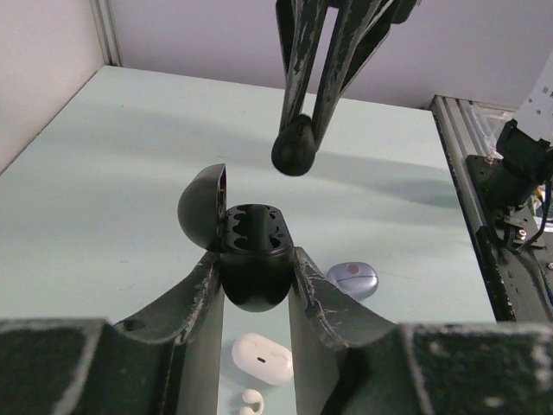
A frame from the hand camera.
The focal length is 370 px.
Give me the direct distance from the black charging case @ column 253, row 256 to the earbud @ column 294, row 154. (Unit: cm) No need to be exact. About 4 cm
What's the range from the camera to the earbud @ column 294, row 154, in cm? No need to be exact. About 14 cm
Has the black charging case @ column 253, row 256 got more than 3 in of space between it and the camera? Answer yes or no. Yes
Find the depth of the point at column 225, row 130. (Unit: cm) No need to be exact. About 67 cm
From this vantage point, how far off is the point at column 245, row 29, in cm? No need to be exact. About 76 cm
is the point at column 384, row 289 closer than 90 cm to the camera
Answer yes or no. Yes
